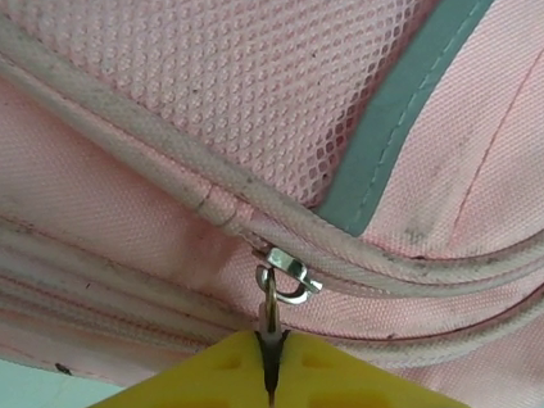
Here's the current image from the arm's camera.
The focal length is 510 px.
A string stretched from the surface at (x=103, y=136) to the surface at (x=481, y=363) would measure 10.8 cm.
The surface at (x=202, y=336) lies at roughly 10.7 cm from the camera.
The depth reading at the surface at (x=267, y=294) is 9.4 cm.
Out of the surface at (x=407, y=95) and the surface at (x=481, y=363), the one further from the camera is the surface at (x=481, y=363).
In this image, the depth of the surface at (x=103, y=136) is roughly 7.6 cm.
